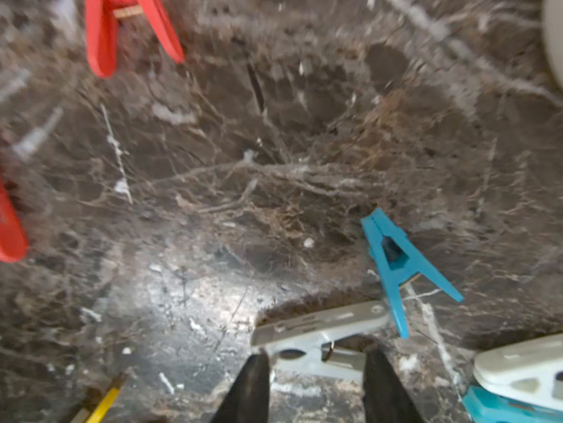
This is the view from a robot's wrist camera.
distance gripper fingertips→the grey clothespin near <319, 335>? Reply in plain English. That's about 1.2 inches.
